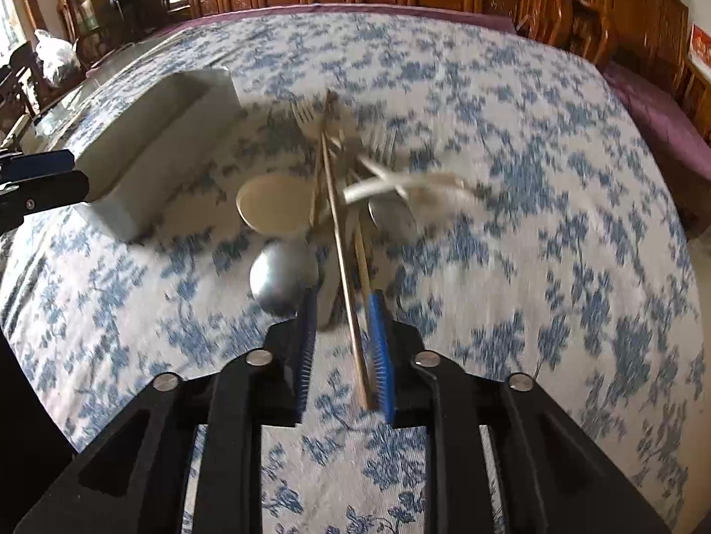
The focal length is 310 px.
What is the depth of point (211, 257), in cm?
21.2
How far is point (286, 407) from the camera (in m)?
0.064
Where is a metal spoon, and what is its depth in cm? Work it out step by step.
Location: (284, 271)
Edge pixels: (260, 306), (306, 243)
Size in pixels = √((306 - 260)² + (306 - 243)²) = 78 px
Real size ≈ 5.0 cm
Distance from the camera = focal length × real size / size in pixels = 310 × 5.0 / 78 = 19.9 cm
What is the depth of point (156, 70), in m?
0.498
